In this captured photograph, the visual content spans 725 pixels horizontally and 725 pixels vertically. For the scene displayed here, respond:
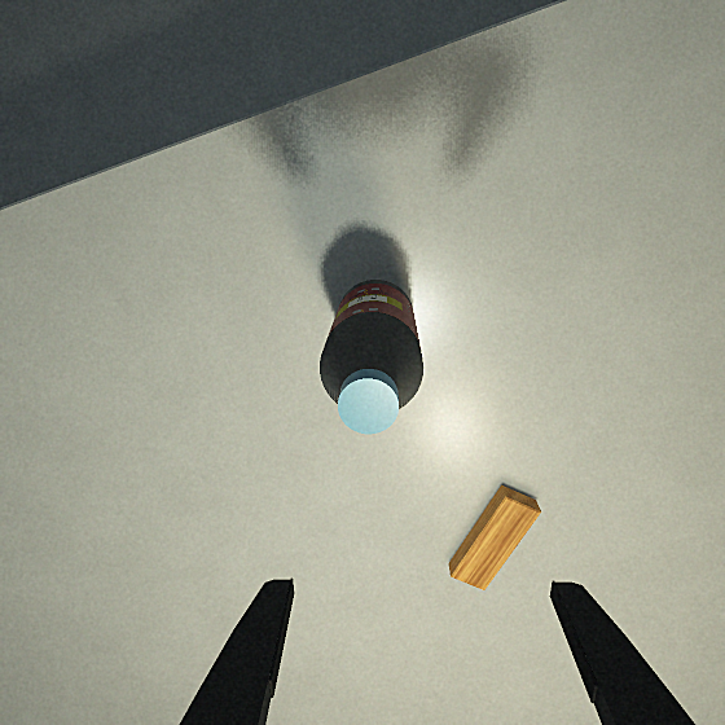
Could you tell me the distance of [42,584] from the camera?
1.688 feet

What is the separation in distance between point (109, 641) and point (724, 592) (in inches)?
24.53

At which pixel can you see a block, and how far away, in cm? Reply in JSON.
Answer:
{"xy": [493, 537], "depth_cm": 44.5}

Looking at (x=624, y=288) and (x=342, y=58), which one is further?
(x=342, y=58)

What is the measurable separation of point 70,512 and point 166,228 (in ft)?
0.96

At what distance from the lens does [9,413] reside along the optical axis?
1.463ft

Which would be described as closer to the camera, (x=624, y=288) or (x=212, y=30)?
(x=624, y=288)

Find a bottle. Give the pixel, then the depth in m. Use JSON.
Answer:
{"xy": [372, 356], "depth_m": 0.263}

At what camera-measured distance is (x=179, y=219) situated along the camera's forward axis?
38.0 cm

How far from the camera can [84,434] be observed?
1.475 feet

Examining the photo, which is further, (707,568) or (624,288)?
(707,568)

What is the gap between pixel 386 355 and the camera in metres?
0.27

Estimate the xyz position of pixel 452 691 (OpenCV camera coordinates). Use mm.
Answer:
(97, 354, 541)

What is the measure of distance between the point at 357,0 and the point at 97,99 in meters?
0.55

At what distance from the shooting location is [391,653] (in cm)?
52.5

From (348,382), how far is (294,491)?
24.8cm

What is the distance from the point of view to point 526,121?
0.35 meters

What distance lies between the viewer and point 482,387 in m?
0.42

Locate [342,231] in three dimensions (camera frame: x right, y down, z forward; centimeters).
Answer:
(-1.5, -9.9, 37.7)
